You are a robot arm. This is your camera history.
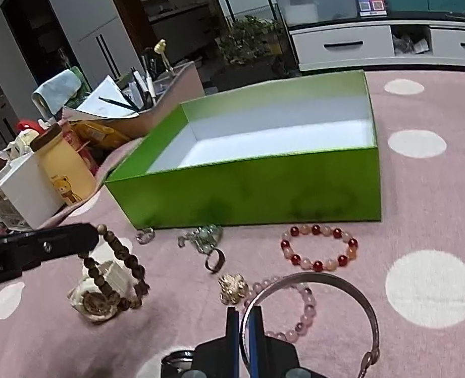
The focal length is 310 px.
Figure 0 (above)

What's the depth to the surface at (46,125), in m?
0.664 m.

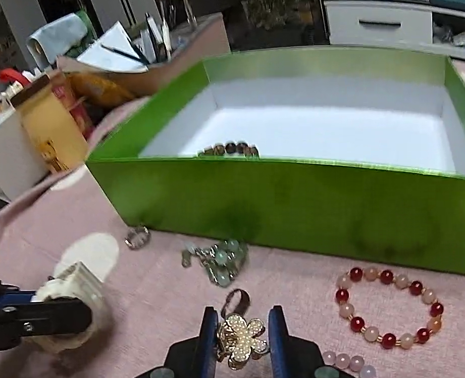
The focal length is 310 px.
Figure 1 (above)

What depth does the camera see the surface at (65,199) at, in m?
0.340 m.

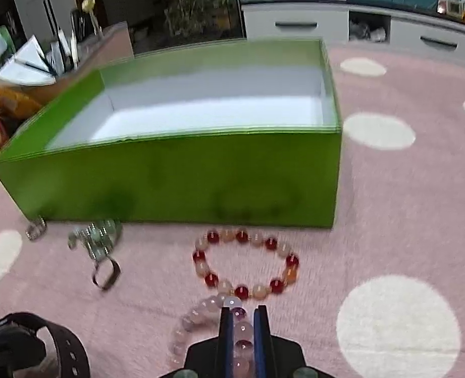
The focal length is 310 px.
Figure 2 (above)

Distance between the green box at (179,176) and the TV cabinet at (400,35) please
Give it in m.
1.808 m.

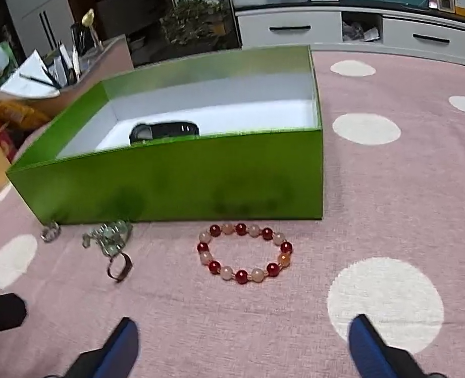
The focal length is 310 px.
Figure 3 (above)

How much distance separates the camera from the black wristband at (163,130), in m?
0.344 m.

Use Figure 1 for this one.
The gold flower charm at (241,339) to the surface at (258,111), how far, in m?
0.294 m.

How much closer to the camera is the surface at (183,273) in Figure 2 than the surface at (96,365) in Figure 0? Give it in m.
0.033 m.

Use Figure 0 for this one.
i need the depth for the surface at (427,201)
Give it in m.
0.245 m.

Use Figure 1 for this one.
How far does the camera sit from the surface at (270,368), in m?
0.142 m.

